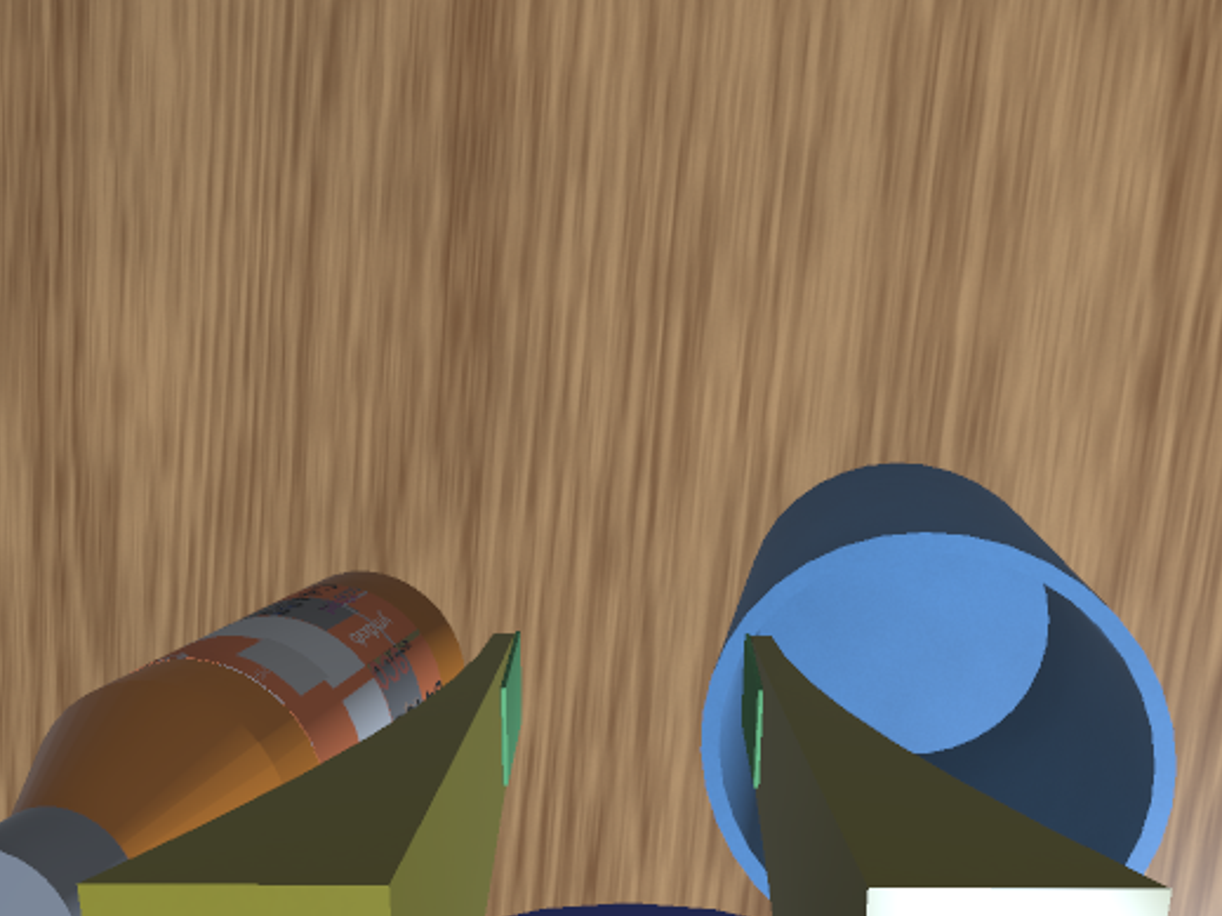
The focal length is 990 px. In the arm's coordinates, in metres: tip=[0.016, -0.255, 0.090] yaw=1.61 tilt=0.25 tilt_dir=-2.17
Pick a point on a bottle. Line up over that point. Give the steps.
Bottle: pixel (168, 773)
Spot straight below the gripper: (709, 547)
Offset right in the image: about -0.079 m
Offset up in the image: about -0.023 m
Image right, in the arm's axes = (cos(yaw), sin(yaw)) = (cos(1.61), sin(1.61)) = (-0.039, 0.999)
Image up, in the arm's axes = (-sin(yaw), cos(yaw)) = (-0.999, -0.039)
Move = offset right * image right + offset up * image up = -0.079 * (-0.039, 0.999) + (-0.023) * (-0.999, -0.039) = (0.026, -0.078) m
Goal = tip + move = (0.016, -0.255) + (0.026, -0.078) = (0.042, -0.333) m
Length of the move = sqrt(0.026^2 + (-0.078)^2) = 0.082 m
Lined up before moving (within 0.02 m)? 0.082 >= 0.02, so no
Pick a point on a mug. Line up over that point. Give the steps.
Mug: pixel (950, 660)
Spot straight below the gripper: (709, 547)
Offset right in the image: about 0.057 m
Offset up in the image: about -0.023 m
Image right, in the arm's axes = (cos(yaw), sin(yaw)) = (cos(1.61), sin(1.61)) = (-0.039, 0.999)
Image up, in the arm's axes = (-sin(yaw), cos(yaw)) = (-0.999, -0.039)
Move = offset right * image right + offset up * image up = 0.057 * (-0.039, 0.999) + (-0.023) * (-0.999, -0.039) = (0.021, 0.058) m
Goal = tip + move = (0.016, -0.255) + (0.021, 0.058) = (0.037, -0.197) m
Length of the move = sqrt(0.021^2 + 0.058^2) = 0.062 m
Lined up before moving (within 0.02 m)? 0.062 >= 0.02, so no
